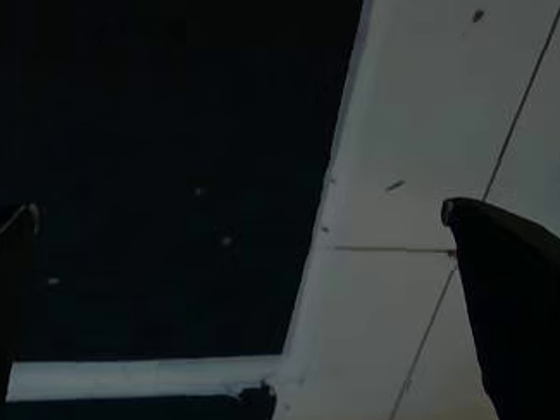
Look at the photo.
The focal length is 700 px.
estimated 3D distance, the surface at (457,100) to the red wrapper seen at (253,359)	Not in frame
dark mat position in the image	(186,28)
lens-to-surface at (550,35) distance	27.8 in
